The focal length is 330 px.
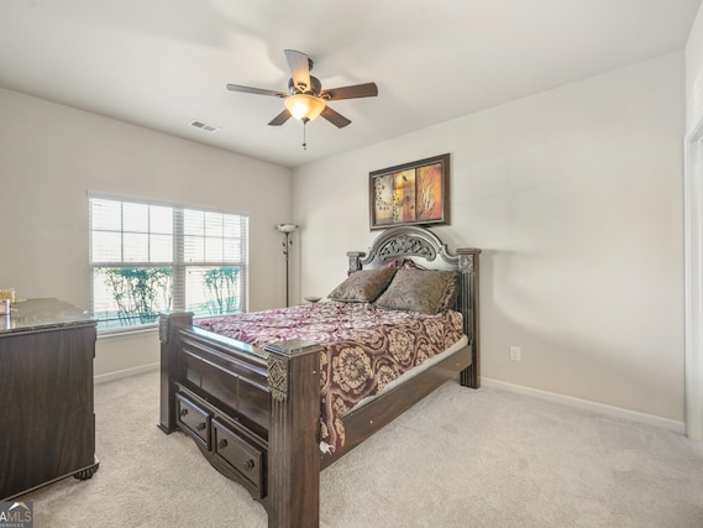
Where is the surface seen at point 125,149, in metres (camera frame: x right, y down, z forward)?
(-2.45, -1.25, 3.52)

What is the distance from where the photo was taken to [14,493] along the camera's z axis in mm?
1632

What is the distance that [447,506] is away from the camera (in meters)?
1.64

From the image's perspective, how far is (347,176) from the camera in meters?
4.51

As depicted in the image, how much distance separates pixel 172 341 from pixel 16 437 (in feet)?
2.79

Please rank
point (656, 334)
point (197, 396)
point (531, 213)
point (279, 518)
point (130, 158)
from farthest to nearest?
point (130, 158), point (531, 213), point (656, 334), point (197, 396), point (279, 518)

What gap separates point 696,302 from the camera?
7.45 ft

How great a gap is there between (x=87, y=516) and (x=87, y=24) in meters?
2.84

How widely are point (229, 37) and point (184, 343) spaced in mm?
2111

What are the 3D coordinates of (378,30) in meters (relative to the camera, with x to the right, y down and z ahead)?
(0.18, -1.54, 2.14)

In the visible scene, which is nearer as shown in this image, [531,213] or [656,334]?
[656,334]

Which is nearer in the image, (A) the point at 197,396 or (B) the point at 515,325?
(A) the point at 197,396

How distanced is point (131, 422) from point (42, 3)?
2.82 meters

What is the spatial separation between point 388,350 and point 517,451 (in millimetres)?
1087

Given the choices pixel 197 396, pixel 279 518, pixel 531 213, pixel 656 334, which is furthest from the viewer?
pixel 531 213

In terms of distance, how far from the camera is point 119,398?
9.59 feet

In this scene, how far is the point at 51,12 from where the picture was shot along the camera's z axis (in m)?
1.99

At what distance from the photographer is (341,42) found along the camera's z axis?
88.5 inches

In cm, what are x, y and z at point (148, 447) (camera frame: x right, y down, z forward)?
(-135, 122, 216)

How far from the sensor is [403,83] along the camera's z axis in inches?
110

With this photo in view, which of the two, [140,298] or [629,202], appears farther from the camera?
[140,298]

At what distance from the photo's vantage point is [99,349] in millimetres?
3325

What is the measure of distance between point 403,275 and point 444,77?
181 cm
